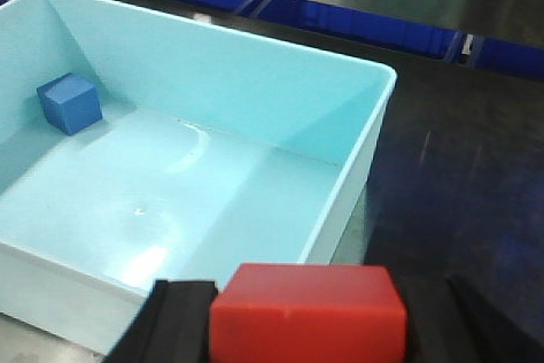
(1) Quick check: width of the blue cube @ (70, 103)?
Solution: It's about 51 millimeters across.
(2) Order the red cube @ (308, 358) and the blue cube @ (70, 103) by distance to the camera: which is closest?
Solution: The red cube is the nearer one.
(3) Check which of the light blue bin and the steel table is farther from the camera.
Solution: The steel table is further away.
